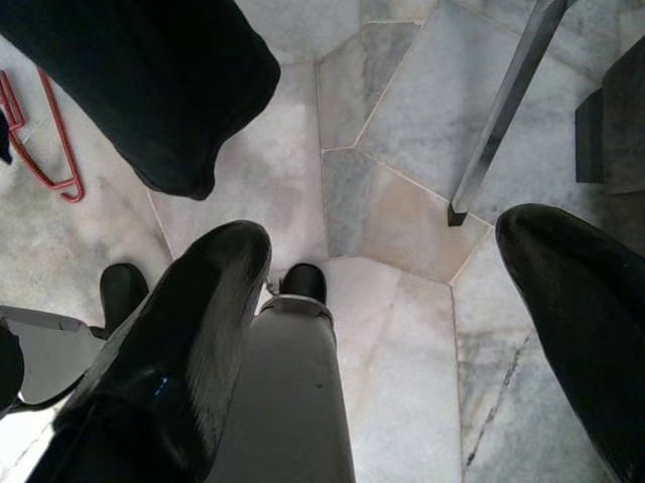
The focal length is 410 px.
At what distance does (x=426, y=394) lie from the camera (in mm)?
622

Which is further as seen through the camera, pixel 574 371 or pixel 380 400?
pixel 380 400

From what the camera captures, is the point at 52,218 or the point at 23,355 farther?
the point at 52,218

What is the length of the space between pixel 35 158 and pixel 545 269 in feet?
2.296

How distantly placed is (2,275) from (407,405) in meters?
0.635

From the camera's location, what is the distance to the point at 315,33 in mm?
622

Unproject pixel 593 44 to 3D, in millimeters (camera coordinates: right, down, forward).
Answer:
(418, -296, 629)

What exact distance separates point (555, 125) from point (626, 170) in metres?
0.149

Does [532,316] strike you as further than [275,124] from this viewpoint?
No

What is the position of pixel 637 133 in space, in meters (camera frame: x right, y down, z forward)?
(0.373, -0.122, 0.482)

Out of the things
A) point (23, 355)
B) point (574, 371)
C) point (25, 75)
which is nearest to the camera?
point (574, 371)

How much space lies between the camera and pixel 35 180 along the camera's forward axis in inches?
23.37

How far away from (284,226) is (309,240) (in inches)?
1.72

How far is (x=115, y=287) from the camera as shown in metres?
0.592

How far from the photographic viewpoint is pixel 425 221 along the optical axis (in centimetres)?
62.4

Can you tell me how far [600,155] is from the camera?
568 mm

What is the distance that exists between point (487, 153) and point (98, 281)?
58.5 cm

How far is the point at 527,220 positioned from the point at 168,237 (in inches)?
23.06

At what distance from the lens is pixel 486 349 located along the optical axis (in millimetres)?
625

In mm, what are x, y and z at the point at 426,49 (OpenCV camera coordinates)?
(159, -286, 624)

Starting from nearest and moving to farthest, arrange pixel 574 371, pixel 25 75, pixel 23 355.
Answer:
pixel 574 371
pixel 23 355
pixel 25 75

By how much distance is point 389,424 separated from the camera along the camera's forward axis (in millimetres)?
620

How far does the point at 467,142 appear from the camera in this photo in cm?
62.3
